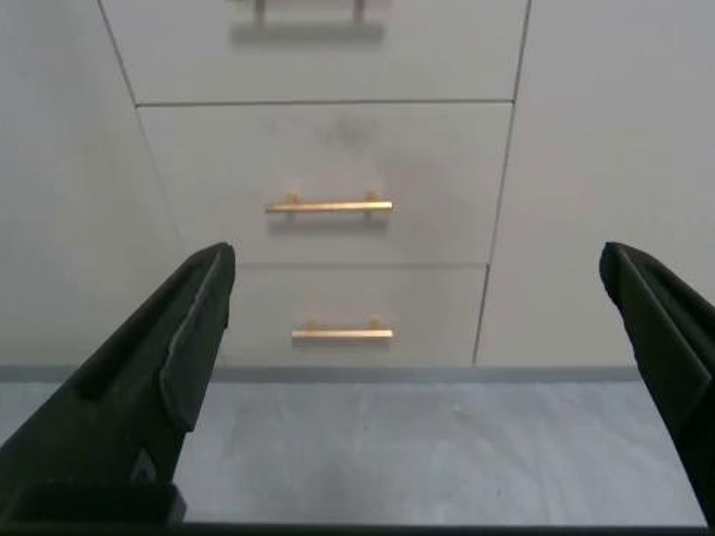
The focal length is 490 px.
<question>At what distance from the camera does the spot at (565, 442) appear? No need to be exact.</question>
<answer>I'd estimate 77cm.</answer>
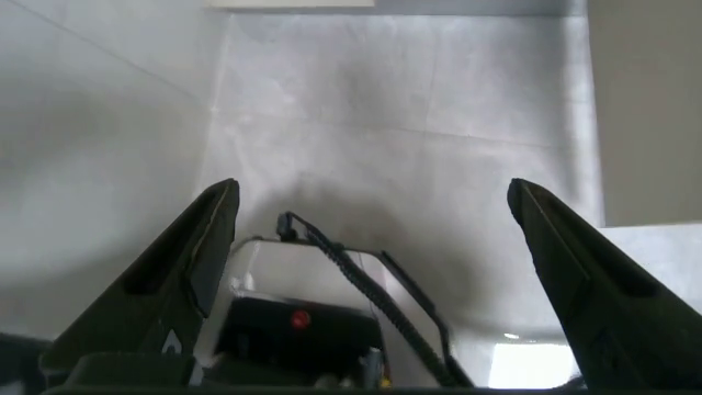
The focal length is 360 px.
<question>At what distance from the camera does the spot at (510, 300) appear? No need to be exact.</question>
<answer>I'd estimate 72cm.</answer>
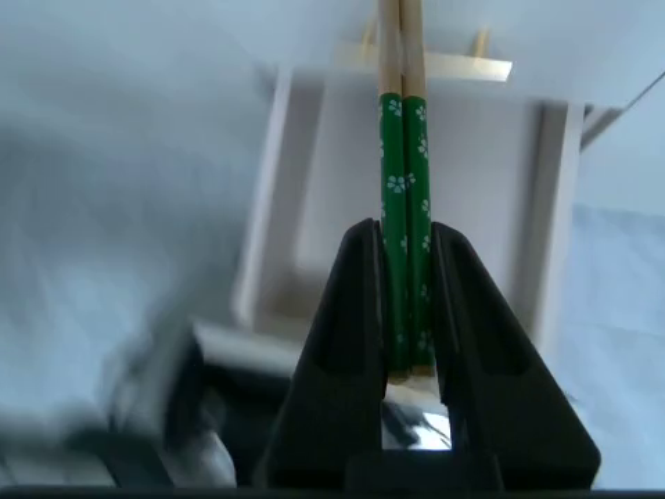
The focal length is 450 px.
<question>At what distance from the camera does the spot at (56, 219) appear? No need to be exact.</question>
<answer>I'd estimate 118cm.</answer>
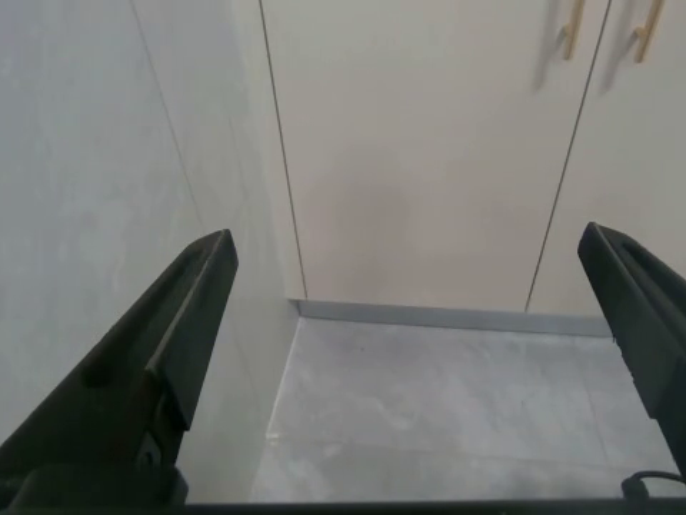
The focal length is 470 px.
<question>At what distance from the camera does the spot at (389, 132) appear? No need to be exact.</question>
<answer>I'd estimate 62cm.</answer>
